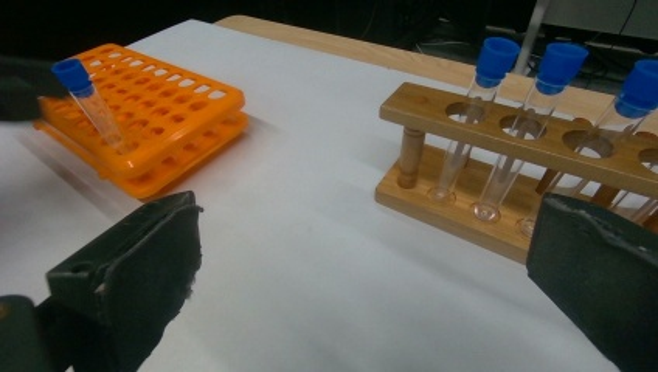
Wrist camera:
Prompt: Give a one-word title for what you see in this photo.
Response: Laboratory

Prompt: Does the spot at pixel (x=294, y=169) lie farther from the camera than the wooden rack at (x=503, y=132)? Yes or no?
Response: yes

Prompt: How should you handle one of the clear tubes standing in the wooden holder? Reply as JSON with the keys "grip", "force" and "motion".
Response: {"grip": "close the jaws around the tube near its upper part", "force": "gentle, as it may be fragile", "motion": "lift straight along the tube until it clears the holder, without twisting"}

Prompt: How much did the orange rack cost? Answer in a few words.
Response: Can't tell from the photo.

Prompt: Which one is closer up, the spot at pixel (x=211, y=158) or the spot at pixel (x=432, y=281)?
Response: The spot at pixel (x=432, y=281) sits closer.

Prompt: Would you say the orange rack at (x=163, y=109) sits under 20 cm away from the camera? Yes or no?
Response: no

